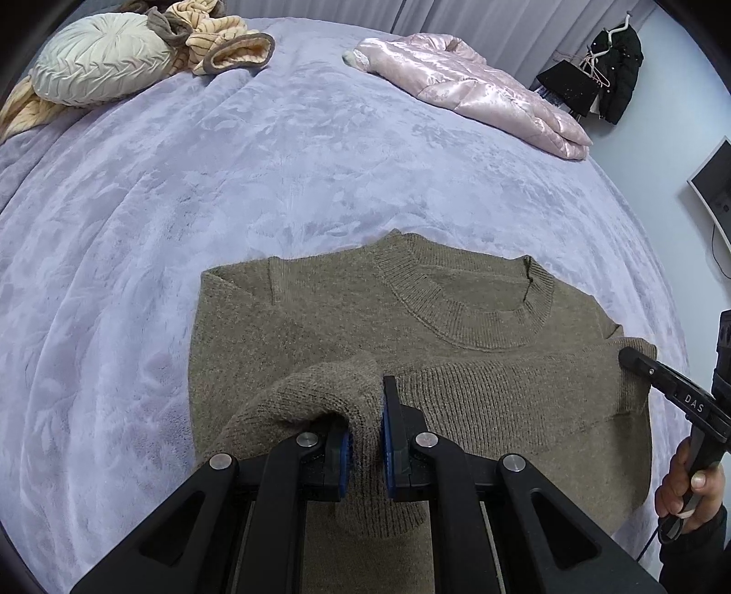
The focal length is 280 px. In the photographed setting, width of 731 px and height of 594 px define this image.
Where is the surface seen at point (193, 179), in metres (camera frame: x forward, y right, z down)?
(0.184, -0.146, -0.111)

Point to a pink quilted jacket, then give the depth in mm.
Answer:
[480, 87], 375 mm

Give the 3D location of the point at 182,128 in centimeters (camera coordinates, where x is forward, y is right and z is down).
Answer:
(21.3, -20.7, -20.4)

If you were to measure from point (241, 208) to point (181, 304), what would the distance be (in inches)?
3.52

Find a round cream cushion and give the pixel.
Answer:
[95,55]

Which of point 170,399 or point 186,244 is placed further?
point 186,244

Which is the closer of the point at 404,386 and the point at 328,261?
the point at 404,386

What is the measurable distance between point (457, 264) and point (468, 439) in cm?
13.4

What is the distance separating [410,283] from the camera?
0.645 ft

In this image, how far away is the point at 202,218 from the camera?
17.8 centimetres

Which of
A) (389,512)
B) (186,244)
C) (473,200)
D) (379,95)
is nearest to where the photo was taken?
(389,512)

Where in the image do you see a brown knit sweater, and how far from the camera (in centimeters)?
(457, 320), 19.6 centimeters

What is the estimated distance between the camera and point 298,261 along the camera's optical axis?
18.1 cm

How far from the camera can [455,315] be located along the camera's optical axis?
19.7cm

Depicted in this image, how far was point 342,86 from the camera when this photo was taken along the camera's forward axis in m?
0.324

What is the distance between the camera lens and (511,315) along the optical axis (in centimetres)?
21.0

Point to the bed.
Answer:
[228, 182]

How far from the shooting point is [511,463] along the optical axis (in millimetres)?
65

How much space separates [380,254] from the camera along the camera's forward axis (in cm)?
19.9

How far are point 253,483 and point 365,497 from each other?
48 mm

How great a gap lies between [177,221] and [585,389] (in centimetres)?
37.0
